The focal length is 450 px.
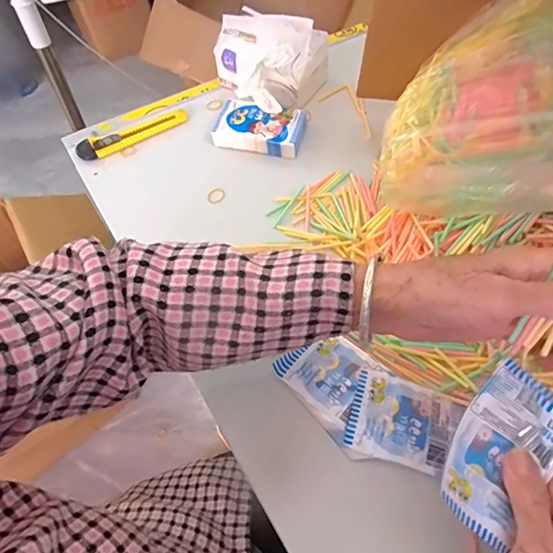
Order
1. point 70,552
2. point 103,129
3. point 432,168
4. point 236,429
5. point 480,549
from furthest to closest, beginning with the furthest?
point 103,129 > point 432,168 > point 236,429 > point 480,549 > point 70,552

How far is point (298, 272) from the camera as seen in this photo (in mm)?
292

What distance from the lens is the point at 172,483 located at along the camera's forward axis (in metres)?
0.508

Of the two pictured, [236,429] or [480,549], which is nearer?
[480,549]

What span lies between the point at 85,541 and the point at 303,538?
0.179m

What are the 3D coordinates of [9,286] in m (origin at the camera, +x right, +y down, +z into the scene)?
(-0.156, 0.006, 0.263)

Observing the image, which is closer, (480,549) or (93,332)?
(93,332)

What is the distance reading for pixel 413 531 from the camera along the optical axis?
1.157 ft

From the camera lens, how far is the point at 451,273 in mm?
257

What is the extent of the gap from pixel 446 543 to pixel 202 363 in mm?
229

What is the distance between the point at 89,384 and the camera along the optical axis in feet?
1.018

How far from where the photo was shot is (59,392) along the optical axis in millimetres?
271

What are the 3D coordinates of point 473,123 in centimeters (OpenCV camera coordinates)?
(20.4, -15.8, 46.7)

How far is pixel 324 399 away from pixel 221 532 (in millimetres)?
167

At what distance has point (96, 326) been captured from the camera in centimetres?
27.8

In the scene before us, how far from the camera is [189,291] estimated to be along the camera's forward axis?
0.303 meters

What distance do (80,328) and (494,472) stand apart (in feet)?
0.903

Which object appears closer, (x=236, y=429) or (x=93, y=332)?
(x=93, y=332)

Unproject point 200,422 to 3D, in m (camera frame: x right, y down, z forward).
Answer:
(-0.171, 0.330, 1.016)

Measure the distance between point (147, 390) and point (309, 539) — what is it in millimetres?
765

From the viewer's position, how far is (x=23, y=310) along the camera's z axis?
0.808ft

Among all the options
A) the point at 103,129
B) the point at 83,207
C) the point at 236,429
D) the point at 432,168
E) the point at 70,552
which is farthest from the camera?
the point at 83,207

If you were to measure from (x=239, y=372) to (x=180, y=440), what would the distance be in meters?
0.681
